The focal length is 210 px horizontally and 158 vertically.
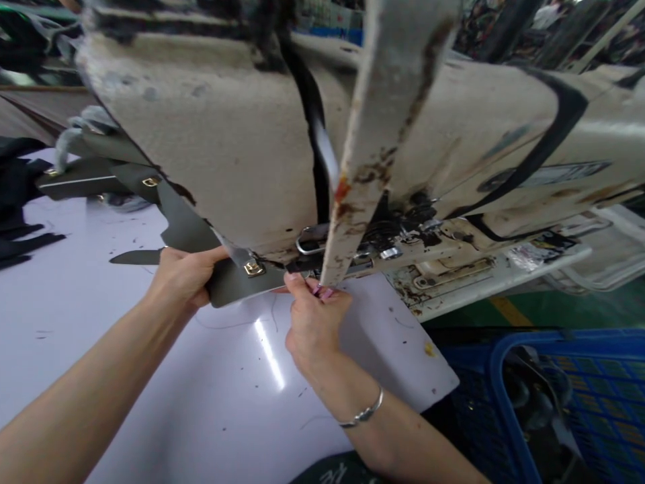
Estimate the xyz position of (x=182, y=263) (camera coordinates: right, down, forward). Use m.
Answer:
(-0.138, 0.029, 0.240)

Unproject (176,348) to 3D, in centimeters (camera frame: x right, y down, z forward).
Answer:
(-21.4, 21.3, 35.8)

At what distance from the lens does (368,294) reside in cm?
39.2

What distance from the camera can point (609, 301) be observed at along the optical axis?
1.229 m

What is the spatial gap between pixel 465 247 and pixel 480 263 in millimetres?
189

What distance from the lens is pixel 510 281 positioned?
1.403ft

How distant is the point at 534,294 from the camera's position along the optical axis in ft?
3.760

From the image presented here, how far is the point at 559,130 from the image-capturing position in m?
0.080

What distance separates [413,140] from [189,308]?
288 millimetres

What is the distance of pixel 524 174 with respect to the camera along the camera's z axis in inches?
4.03

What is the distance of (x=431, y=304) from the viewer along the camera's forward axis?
15.43 inches

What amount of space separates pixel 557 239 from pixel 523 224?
482 millimetres

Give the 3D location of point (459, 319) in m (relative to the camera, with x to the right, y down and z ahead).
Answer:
(0.769, 0.576, 1.064)

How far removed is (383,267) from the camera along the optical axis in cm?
30.3

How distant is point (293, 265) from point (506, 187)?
0.556 ft

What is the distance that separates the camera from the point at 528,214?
206 millimetres

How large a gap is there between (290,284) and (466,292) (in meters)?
0.389
